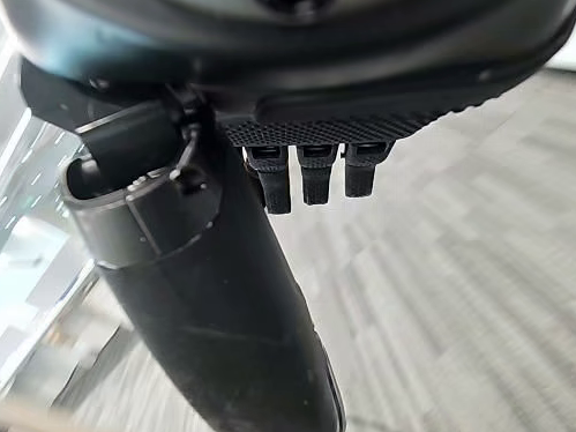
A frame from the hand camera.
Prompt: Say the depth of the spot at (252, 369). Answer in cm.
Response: The depth is 7.8cm.

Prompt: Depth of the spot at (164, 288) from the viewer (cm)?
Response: Roughly 6.4cm from the viewpoint.

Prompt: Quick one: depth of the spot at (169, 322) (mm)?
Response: I'd estimate 68mm.

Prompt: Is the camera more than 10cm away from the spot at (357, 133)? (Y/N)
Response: N

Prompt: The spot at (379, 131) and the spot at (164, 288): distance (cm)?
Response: ~5.5cm

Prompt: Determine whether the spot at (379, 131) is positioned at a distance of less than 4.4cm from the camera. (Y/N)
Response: N

